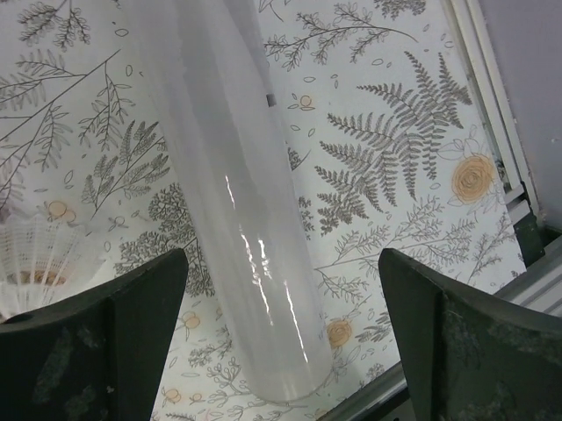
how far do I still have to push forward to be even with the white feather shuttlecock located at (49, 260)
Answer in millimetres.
39 mm
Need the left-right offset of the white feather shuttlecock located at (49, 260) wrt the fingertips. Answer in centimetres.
Left 15.1 cm
